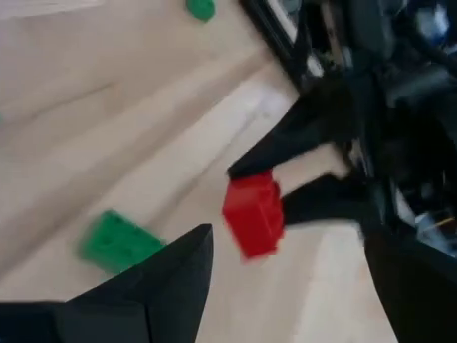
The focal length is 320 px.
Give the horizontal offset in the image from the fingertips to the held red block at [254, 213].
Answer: Left: 1.1 cm.
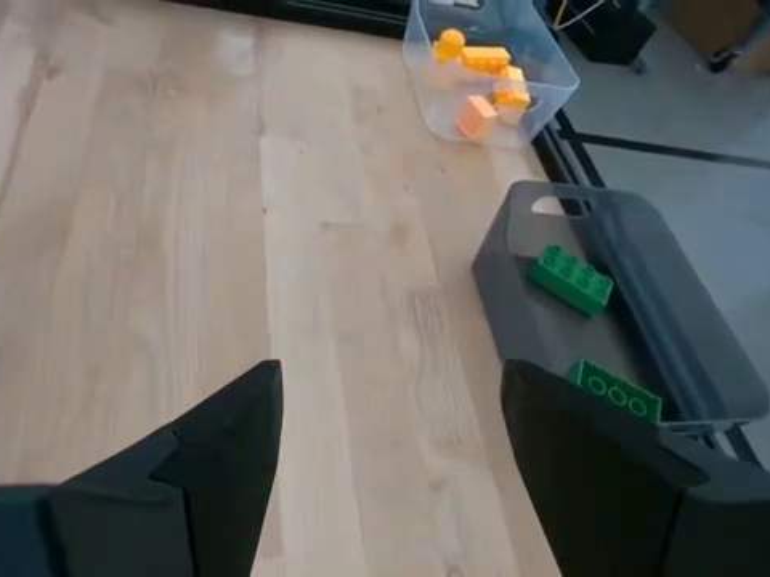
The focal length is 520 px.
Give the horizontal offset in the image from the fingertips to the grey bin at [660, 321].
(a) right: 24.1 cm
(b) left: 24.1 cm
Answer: (a) right: 24.1 cm
